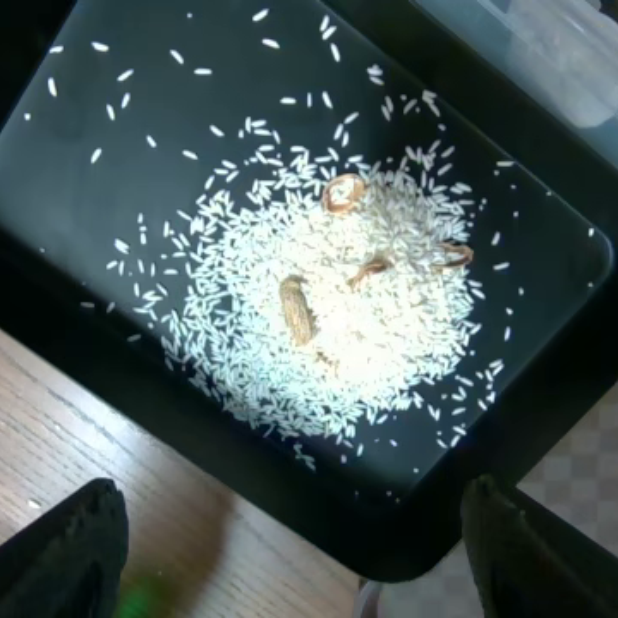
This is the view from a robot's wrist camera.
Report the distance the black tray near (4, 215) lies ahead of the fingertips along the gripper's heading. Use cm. Approx. 17.0 centimeters
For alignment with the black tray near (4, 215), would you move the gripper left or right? Left
